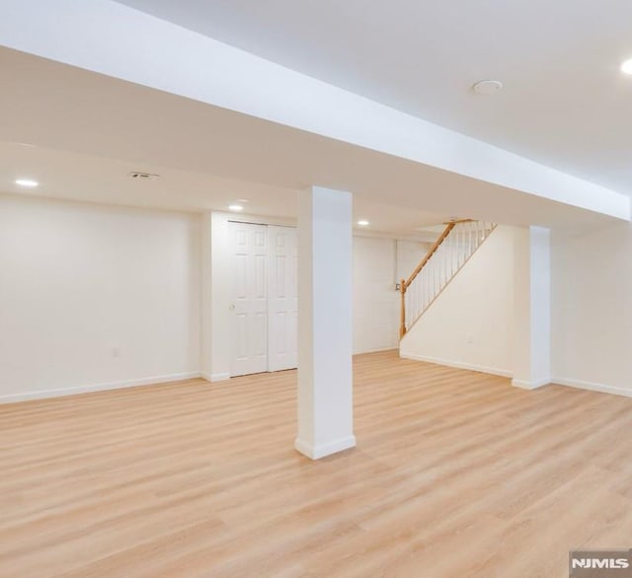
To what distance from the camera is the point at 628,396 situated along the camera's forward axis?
15.0 feet

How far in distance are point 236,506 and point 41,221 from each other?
13.0ft

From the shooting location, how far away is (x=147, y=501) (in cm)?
237

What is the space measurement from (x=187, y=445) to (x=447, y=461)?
79.1 inches

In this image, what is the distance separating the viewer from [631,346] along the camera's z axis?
15.1ft

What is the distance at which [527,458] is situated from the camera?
2.95m

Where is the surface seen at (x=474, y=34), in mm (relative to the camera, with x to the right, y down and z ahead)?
(629, -1013, 1584)

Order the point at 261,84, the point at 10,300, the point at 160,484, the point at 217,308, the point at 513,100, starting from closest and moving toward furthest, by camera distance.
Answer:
1. the point at 261,84
2. the point at 513,100
3. the point at 160,484
4. the point at 10,300
5. the point at 217,308

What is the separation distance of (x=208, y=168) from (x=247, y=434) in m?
2.20

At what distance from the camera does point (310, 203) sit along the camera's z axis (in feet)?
9.60

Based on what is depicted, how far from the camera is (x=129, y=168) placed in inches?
128

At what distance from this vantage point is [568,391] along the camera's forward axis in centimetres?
482

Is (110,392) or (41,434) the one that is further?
(110,392)

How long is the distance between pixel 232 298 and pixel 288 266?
1030 mm

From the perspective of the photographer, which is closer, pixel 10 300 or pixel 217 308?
pixel 10 300

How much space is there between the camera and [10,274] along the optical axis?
434cm

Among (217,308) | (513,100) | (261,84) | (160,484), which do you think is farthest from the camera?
(217,308)

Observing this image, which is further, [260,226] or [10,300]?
[260,226]

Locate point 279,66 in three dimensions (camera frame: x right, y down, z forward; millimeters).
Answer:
(-163, -1004, 1801)

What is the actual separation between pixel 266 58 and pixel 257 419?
10.0 ft

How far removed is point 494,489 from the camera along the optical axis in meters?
2.49

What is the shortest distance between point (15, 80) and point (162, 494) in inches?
88.7

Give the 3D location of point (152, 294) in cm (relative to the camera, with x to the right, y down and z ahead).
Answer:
(-212, 7, 518)
